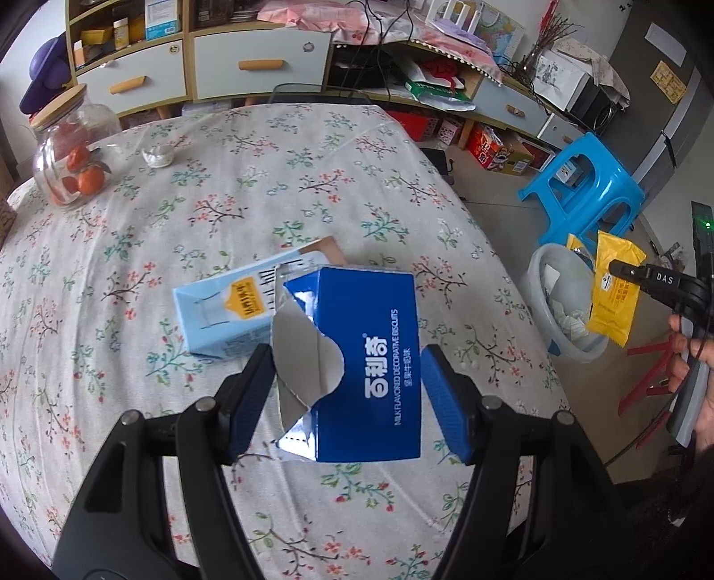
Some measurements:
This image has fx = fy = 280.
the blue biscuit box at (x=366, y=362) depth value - 11 centimeters
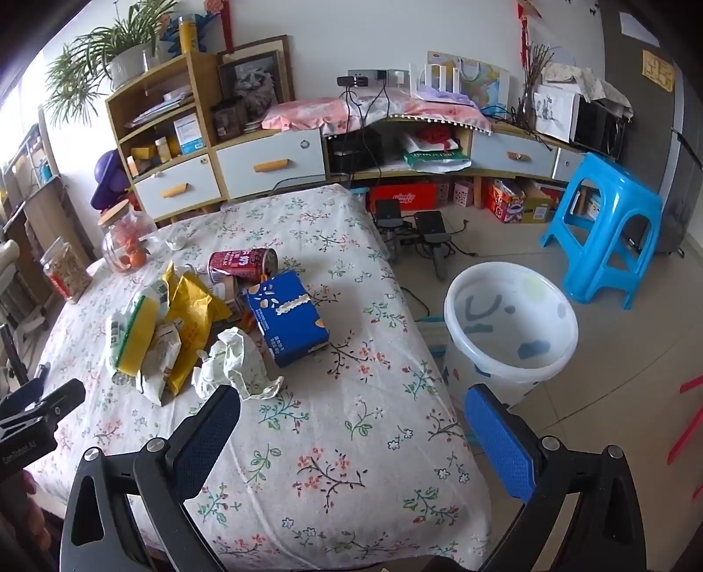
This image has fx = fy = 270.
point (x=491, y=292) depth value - 39 centimeters
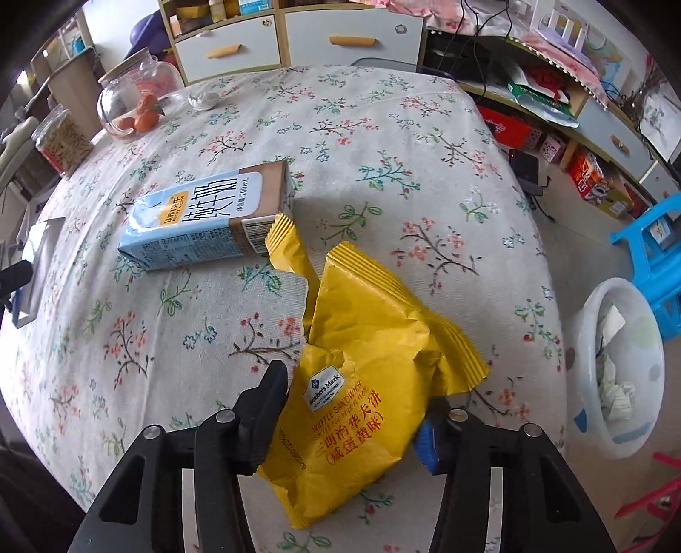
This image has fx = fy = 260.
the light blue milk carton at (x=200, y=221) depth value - 13 centimeters
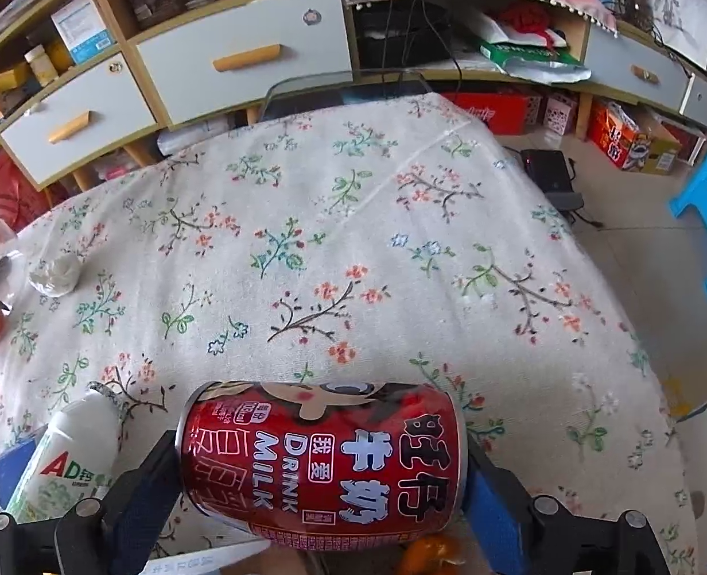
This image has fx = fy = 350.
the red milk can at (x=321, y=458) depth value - 8 centimeters
